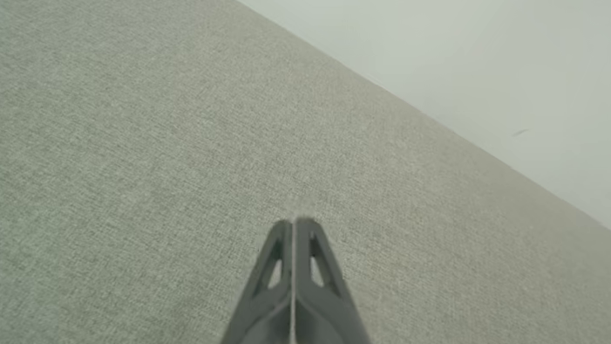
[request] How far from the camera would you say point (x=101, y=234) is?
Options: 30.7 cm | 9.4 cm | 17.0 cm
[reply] 17.0 cm
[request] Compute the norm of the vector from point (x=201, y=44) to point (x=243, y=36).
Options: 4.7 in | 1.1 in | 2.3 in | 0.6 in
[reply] 2.3 in
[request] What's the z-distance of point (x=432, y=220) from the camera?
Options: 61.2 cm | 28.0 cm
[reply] 28.0 cm
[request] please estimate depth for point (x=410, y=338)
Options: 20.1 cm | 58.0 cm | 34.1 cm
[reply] 20.1 cm
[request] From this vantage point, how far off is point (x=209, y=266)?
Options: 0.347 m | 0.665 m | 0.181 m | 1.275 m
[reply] 0.181 m
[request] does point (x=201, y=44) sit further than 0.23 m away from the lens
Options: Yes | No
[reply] Yes
